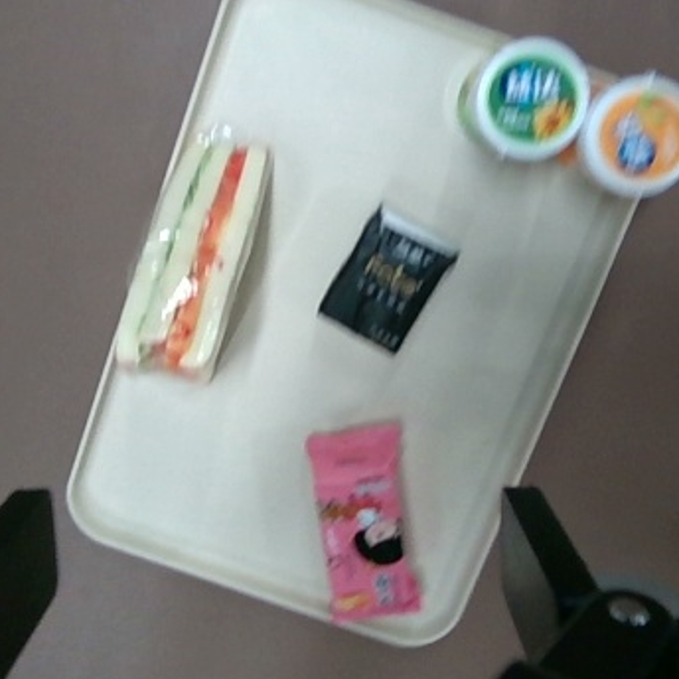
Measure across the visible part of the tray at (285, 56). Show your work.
Real span ~ 38.8 cm
Edges: (257, 596), (457, 20)
Apparent span = sqrt((457 - 257)**2 + (596 - 20)**2) = 610 px
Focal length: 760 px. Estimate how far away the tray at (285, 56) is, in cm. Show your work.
Distance from the camera = focal length * real span / apparent span = 760 * 38.8 / 610 = 48.3 cm
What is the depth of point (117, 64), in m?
0.452
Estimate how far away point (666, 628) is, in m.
0.092
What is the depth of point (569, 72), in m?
0.361
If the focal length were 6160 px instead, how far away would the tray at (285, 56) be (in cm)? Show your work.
Distance from the camera = focal length * real span / apparent span = 6160 * 38.8 / 610 = 391.8 cm
